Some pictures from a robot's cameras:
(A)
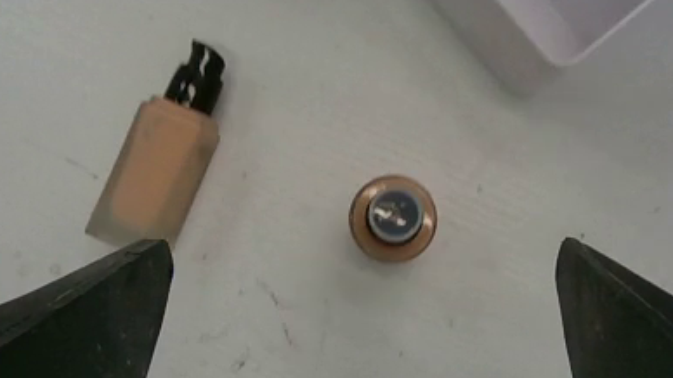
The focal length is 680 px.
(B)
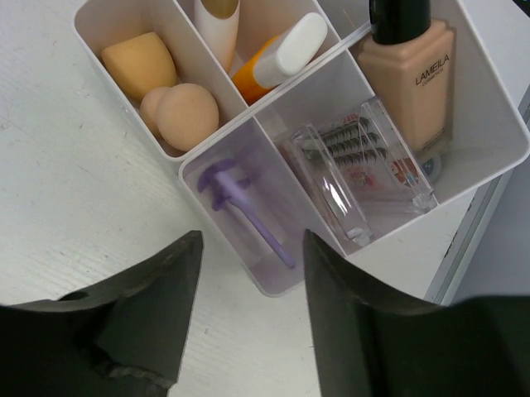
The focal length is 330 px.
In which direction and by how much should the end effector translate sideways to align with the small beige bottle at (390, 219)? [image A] right: 6 millimeters
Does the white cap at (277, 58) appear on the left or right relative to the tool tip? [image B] right
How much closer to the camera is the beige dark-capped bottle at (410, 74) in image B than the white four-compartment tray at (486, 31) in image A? 173 millimeters
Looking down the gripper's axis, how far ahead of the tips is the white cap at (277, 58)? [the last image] 58 millimeters
